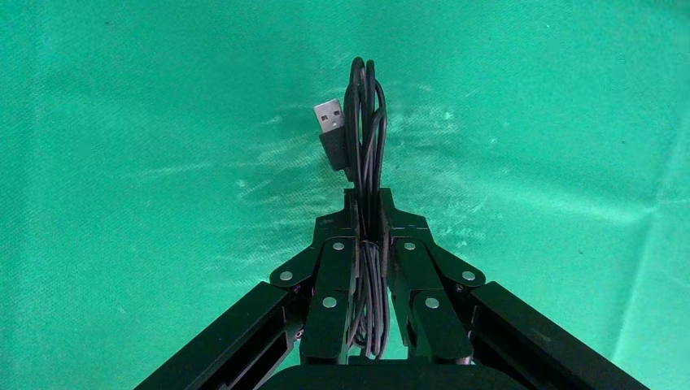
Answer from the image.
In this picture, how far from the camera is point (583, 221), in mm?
Approximately 209mm.
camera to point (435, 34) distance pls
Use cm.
I'd estimate 18.2cm.
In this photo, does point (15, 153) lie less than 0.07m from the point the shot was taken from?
Nope.
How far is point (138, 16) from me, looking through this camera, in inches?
I'd estimate 6.4in.
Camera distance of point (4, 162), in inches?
That's 6.4in.
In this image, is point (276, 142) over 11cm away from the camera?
Yep.
